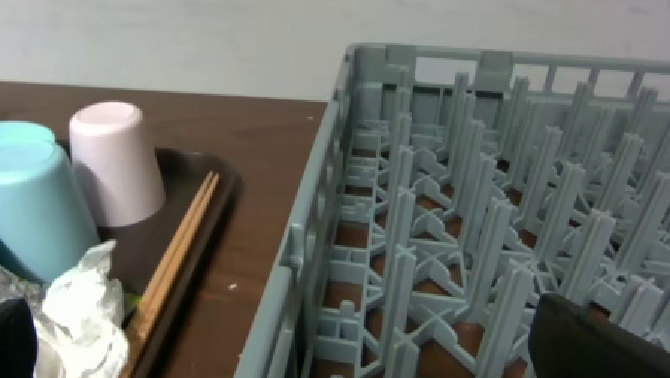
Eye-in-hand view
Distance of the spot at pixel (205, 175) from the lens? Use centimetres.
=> 44.4 centimetres
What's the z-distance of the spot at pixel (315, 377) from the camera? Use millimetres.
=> 273 millimetres
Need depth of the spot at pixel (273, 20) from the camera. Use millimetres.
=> 569 millimetres
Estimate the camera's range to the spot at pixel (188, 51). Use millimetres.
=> 595 millimetres
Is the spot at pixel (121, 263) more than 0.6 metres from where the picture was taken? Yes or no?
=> no
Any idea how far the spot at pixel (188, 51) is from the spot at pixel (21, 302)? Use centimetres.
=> 55.9 centimetres
